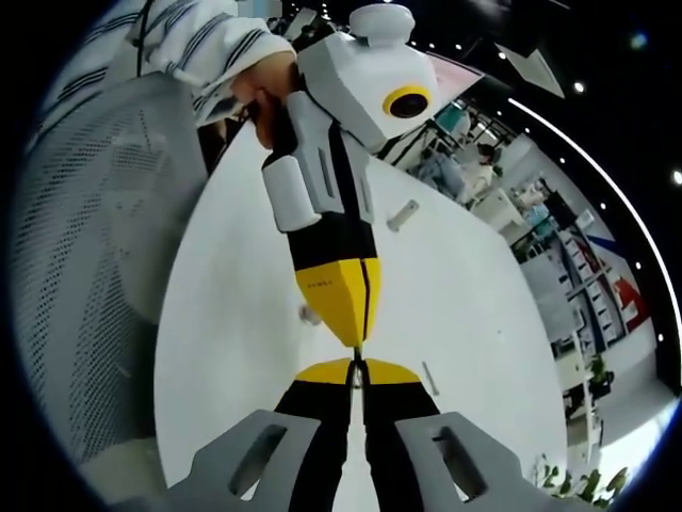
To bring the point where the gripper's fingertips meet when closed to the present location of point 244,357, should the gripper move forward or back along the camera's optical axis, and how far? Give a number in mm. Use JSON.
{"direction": "forward", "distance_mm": 43}

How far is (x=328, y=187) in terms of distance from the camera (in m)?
0.10

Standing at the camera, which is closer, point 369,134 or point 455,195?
point 369,134

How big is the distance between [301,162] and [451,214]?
25.62 inches

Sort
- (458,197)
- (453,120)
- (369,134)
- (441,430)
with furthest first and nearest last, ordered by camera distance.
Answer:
(458,197) > (453,120) > (369,134) > (441,430)

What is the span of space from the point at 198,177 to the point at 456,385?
0.46 m

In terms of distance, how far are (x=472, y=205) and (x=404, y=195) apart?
2034 mm

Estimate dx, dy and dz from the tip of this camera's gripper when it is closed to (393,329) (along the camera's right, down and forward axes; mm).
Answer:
(49, 24, 148)

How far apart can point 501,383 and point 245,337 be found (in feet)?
1.49

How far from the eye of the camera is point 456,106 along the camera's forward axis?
1339mm

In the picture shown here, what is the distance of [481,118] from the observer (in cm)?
398.0

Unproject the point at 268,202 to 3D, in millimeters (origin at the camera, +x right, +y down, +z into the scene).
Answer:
(-112, -79, 283)

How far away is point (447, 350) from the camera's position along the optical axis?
0.30m

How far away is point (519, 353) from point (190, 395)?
656 mm

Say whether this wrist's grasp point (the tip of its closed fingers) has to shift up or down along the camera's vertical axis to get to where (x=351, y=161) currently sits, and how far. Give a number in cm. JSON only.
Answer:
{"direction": "up", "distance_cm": 12.4}

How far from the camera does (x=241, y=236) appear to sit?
23.4 cm

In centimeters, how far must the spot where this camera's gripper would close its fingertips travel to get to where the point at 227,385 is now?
11.6

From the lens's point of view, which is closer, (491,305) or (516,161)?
(491,305)

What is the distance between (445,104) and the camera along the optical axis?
508 mm

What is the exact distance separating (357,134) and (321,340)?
0.19 meters

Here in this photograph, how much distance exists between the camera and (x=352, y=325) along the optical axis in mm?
106

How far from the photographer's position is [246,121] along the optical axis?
14.69 inches

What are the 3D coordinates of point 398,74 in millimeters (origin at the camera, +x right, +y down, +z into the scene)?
(23, -92, 81)

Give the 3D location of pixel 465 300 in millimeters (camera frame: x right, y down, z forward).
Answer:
(226, 78, 408)

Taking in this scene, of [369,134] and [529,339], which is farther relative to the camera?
[529,339]

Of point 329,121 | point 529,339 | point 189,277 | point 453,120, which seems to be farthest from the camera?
point 453,120

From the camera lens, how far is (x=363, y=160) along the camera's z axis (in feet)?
0.49
